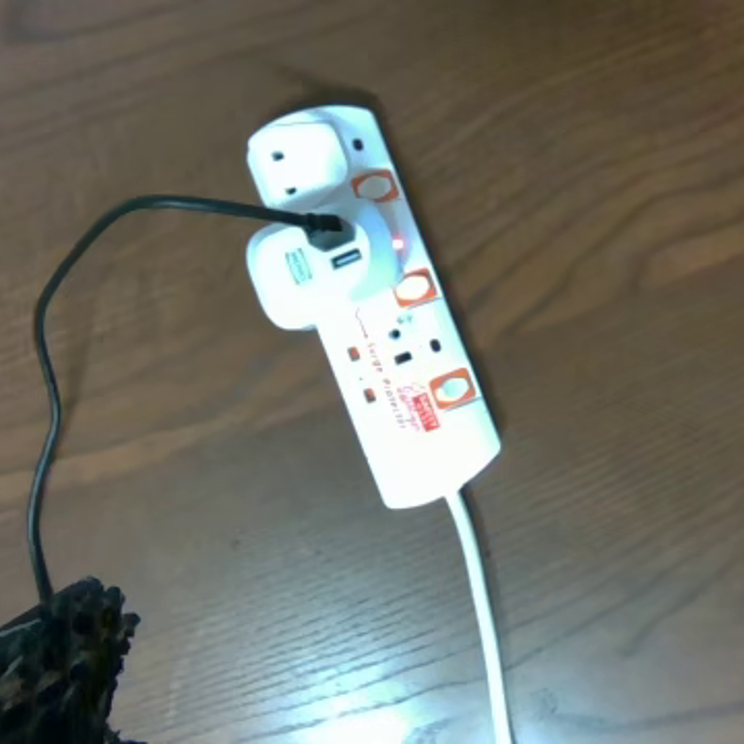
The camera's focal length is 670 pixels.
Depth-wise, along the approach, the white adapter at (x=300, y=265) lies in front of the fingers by 222 mm.
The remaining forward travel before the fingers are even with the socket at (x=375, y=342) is 237 mm.
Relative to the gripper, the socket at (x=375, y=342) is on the left.
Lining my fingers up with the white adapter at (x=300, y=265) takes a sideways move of 59 mm left.
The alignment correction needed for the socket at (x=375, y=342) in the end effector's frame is 28 mm left and 55 mm down.
